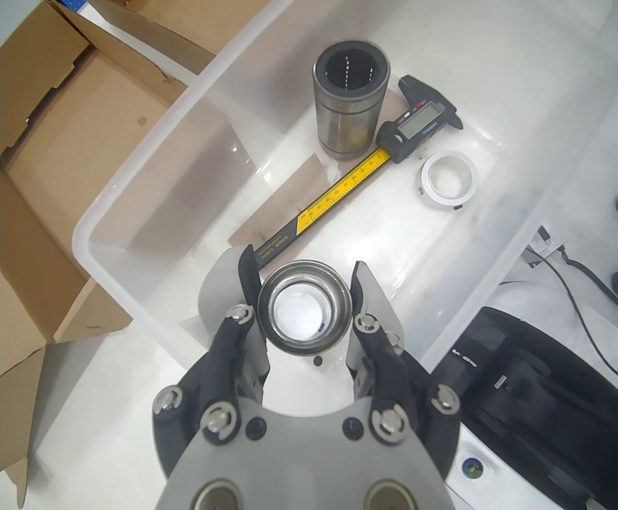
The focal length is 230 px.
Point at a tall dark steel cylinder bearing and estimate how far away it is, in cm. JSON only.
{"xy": [350, 98], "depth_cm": 14.5}
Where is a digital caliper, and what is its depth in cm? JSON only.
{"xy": [359, 166], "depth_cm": 20.5}
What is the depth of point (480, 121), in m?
0.21
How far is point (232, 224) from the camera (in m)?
0.22
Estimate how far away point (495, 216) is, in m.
0.20
